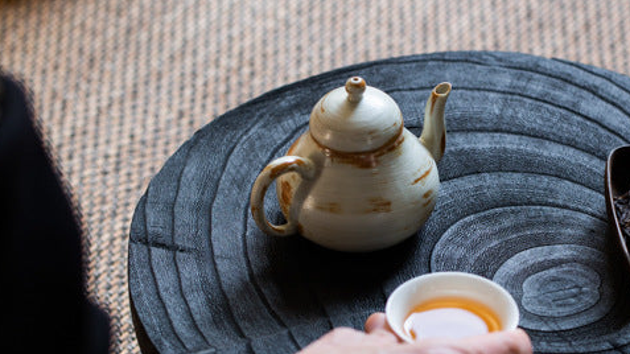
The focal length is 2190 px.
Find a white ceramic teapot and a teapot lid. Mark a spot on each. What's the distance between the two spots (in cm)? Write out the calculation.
White ceramic teapot: at (355, 172), depth: about 105.3 cm
Teapot lid: at (354, 119), depth: about 105.6 cm
Difference in the image plane: about 2.6 cm
Depth difference = 105.6 - 105.3 = 0.3 cm
Straight-line distance = sqrt(difference in the image plane^2 + depth difference^2) = sqrt(2.6^2 + 0.3^2) = 2.6 cm
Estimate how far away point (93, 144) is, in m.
1.338
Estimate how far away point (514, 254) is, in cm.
108.4
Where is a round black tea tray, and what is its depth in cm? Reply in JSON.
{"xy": [505, 239], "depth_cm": 109.1}
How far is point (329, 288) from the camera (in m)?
1.065
